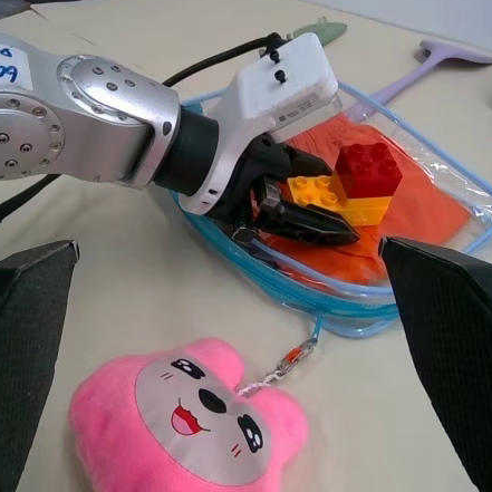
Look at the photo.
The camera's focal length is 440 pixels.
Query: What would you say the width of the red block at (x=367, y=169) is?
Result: 0.041 m
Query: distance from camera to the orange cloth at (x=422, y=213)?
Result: 0.337 m
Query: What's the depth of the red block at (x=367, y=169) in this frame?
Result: 0.295 m
